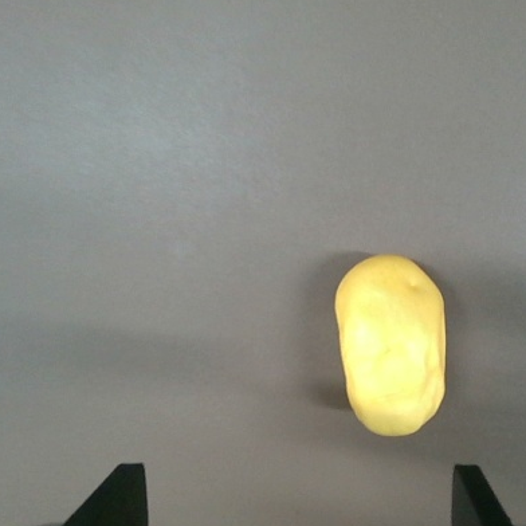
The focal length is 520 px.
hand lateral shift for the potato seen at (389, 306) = right: 3.8 cm
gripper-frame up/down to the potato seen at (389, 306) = up: 5.2 cm
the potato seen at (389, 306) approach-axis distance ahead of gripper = 9.4 cm
